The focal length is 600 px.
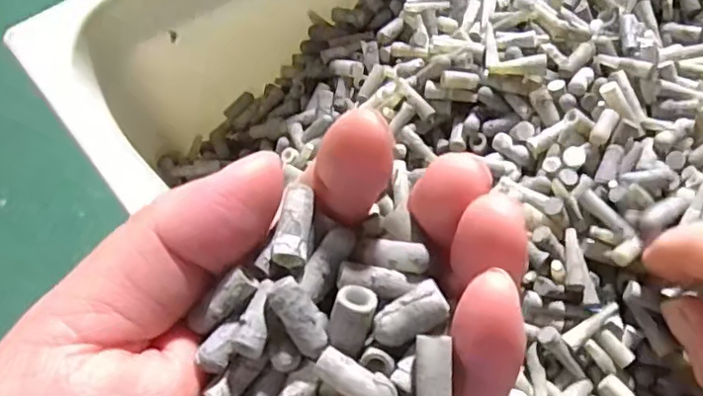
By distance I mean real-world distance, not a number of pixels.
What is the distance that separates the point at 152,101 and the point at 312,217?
5.65 inches

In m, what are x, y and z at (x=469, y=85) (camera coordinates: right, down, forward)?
(0.045, -0.043, 0.230)

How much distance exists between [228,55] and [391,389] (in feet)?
0.608

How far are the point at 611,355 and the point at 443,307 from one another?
0.101 m

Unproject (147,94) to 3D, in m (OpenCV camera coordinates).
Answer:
(-0.081, -0.041, 0.239)

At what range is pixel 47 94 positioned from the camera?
18.7 centimetres

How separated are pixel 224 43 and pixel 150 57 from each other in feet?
0.112

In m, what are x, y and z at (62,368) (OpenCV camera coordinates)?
(-0.049, 0.029, 0.103)

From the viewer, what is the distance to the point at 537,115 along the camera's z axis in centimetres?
22.2

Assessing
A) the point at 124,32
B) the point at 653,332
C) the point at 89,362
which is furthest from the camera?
the point at 124,32

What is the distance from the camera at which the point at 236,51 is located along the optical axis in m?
0.260

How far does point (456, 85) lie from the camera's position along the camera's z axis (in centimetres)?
22.8

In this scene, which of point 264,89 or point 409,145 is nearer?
point 409,145

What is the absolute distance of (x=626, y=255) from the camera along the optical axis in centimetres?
19.0

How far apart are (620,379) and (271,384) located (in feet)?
0.396

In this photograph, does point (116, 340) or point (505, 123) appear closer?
point (116, 340)

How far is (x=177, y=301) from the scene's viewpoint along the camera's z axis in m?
0.117

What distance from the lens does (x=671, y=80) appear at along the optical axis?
0.729 ft

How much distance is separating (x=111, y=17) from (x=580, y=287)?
0.595ft

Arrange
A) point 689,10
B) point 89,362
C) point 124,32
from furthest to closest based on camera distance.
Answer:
point 689,10 → point 124,32 → point 89,362

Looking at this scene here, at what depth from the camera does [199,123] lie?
0.262 m

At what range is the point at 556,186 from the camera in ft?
0.655
